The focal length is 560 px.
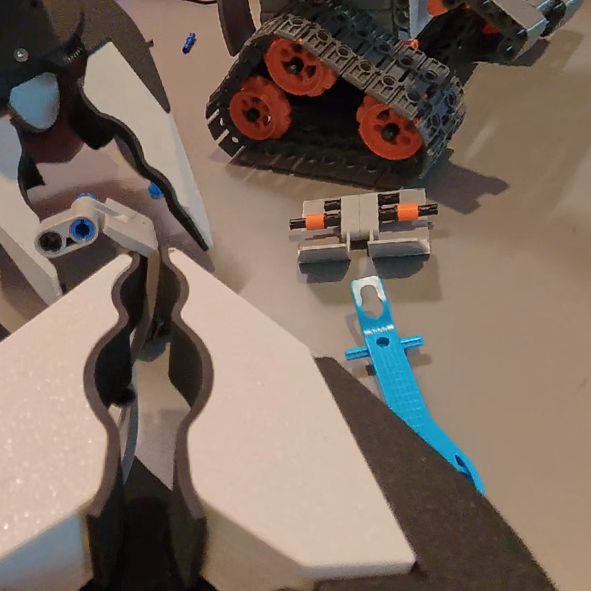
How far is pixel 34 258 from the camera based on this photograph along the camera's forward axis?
21.9 cm

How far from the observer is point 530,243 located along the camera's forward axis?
0.855 ft

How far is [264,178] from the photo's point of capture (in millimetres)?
319

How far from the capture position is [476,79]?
0.344 meters
